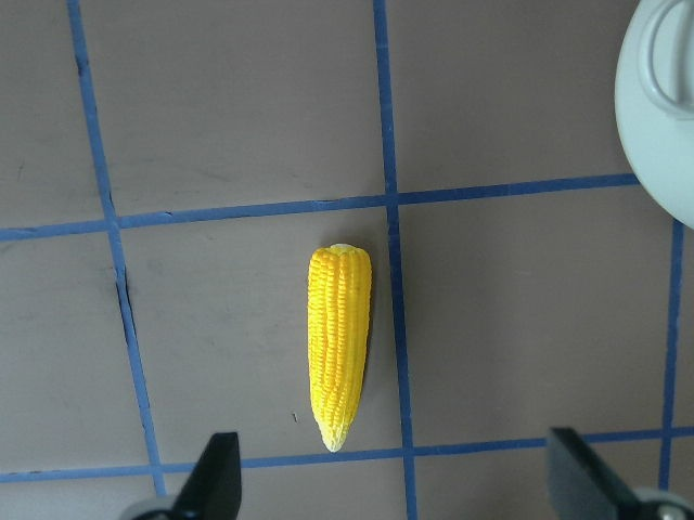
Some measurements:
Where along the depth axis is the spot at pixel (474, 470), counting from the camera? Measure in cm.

About 47.4 centimetres.

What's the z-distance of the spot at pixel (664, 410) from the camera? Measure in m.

About 0.458 metres.

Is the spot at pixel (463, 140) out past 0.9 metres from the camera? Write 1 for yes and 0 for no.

0

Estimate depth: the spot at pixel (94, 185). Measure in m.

About 0.422 metres.

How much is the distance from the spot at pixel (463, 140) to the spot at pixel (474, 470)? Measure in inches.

About 12.0 inches.

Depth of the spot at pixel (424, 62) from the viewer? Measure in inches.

About 15.7 inches.

